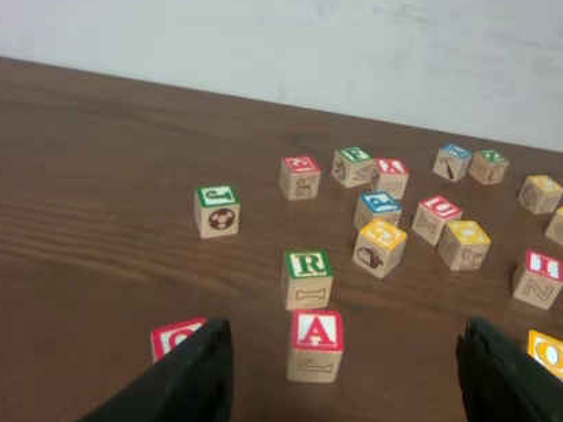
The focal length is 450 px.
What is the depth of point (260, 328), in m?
0.292
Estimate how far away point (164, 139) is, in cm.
47.3
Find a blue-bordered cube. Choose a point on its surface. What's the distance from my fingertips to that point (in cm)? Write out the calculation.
Where the fingertips would meet: pixel (338, 342), depth ≈ 9.5 cm
Blue-bordered cube: pixel (379, 206), depth ≈ 38.4 cm
Ahead = object depth - fingertip depth = 38.4 - 9.5 = 28.9 cm
Right of the fingertips ≈ 3.2 cm
Down from the fingertips ≈ -1.5 cm
Total distance = sqrt(ahead^2 + right^2 + down^2) = sqrt(28.9^2 + 3.2^2 + (-1.5)^2) = 29.1 cm
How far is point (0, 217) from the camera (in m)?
0.335
